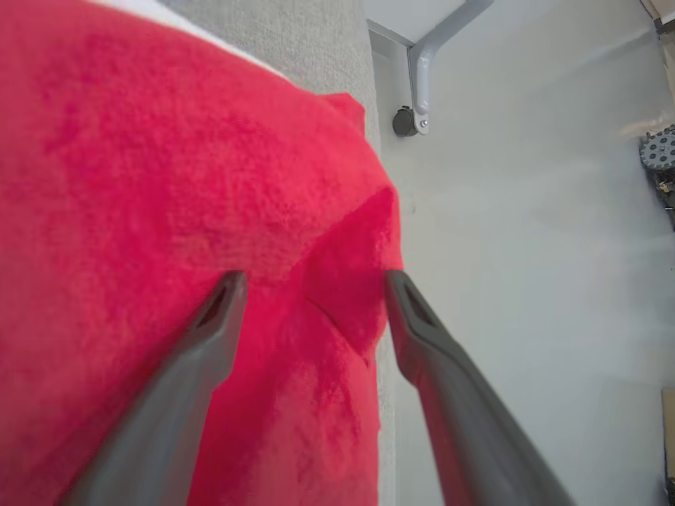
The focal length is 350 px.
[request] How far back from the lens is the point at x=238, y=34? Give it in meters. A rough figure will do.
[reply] Roughly 0.17 m.
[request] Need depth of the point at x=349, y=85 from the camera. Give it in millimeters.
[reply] Roughly 216 mm.
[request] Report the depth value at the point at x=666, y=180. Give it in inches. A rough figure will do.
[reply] Roughly 81 in.
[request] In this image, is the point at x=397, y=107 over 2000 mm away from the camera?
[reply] No.
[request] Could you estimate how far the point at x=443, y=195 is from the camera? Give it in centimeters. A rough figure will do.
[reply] Roughly 87 cm.
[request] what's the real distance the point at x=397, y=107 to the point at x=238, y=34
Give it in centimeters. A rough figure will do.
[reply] Roughly 72 cm.
